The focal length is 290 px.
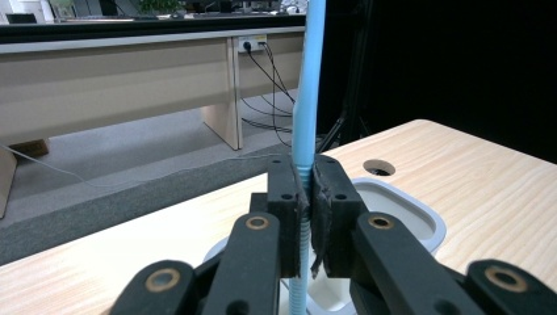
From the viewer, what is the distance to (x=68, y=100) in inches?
50.32

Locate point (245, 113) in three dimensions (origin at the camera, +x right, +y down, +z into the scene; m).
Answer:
(-0.249, -0.326, 2.102)

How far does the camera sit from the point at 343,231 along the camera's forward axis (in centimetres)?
7.8

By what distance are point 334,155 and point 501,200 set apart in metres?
0.241

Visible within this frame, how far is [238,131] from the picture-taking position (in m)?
1.749

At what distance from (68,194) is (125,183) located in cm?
26.6

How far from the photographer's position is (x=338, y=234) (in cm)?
7.8

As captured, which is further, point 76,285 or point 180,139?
point 180,139

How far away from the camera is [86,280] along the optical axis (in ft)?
0.901

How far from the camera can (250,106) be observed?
6.912 feet

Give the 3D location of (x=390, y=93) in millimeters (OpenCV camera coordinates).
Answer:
(502, -287, 1276)

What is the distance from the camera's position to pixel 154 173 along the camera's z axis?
161.7 cm

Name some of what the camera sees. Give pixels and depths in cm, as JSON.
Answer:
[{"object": "toothbrush handle", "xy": [302, 118], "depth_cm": 9.6}]

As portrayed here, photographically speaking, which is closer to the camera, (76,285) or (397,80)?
(76,285)

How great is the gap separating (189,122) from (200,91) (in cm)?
73.9

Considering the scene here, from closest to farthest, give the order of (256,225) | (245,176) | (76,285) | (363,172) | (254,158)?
(256,225), (76,285), (363,172), (245,176), (254,158)

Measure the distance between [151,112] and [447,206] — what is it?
1451 mm

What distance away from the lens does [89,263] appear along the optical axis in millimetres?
292
